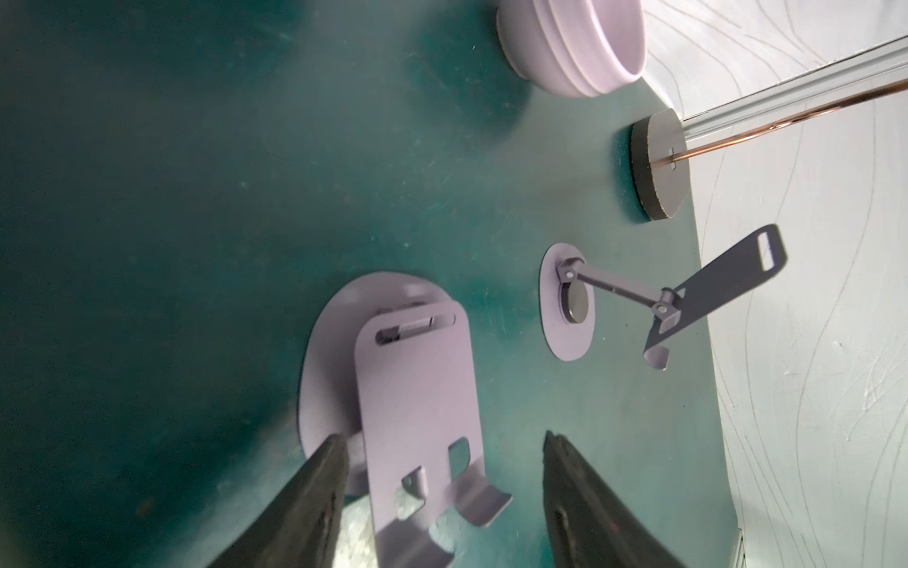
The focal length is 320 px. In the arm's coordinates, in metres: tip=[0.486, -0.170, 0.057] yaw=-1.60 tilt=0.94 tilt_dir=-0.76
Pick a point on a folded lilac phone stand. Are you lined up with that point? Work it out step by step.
Folded lilac phone stand: at (417, 393)
Going straight down, the gripper lands at: (398, 434)
Error right in the image ≈ 0.009 m
Error up in the image ≈ 0.012 m
Image right, in the arm's axes = (cos(yaw), sin(yaw)) = (cos(-1.60), sin(-1.60)) = (-0.029, -1.000)
Image up, in the arm's axes = (-sin(yaw), cos(yaw)) = (1.000, -0.029)
Move = error right × image right + error up × image up = 0.009 × (-0.029, -1.000) + 0.012 × (1.000, -0.029) = (0.012, -0.009) m
New position = tip + move = (0.486, -0.170) + (0.012, -0.009) = (0.498, -0.179) m
Length of the move = √(0.012² + (-0.009)²) = 0.015 m
Lined up (within 0.02 m)? 0.015 < 0.02, so yes
